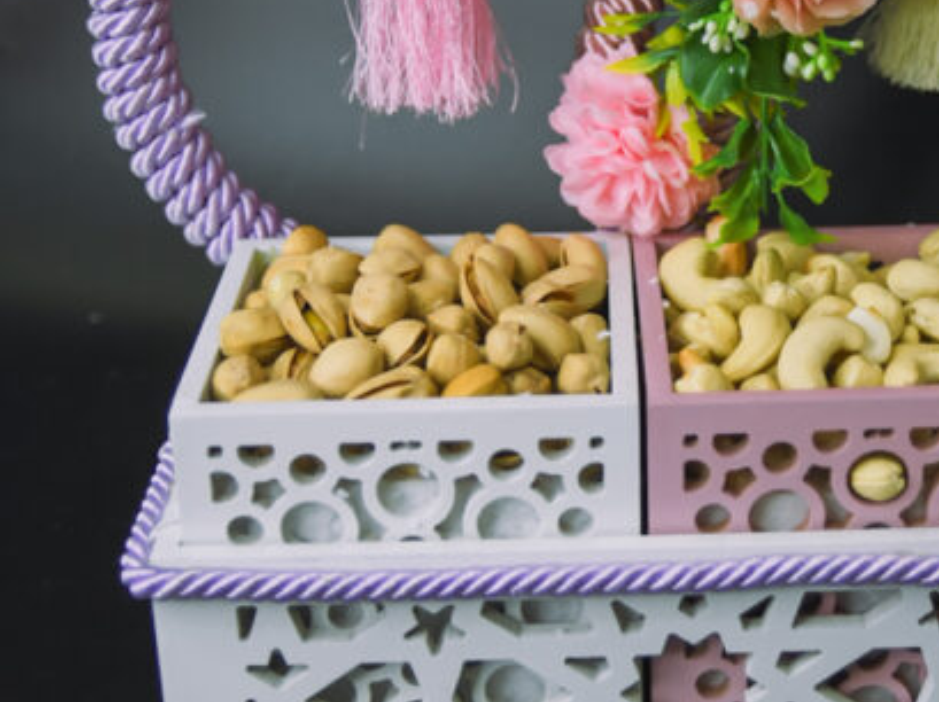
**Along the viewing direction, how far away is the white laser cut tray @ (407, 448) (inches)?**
36.4 inches

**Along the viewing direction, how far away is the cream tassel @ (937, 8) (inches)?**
40.2 inches

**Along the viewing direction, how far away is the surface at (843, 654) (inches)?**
37.3 inches

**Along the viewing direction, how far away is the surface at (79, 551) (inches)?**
42.5 inches

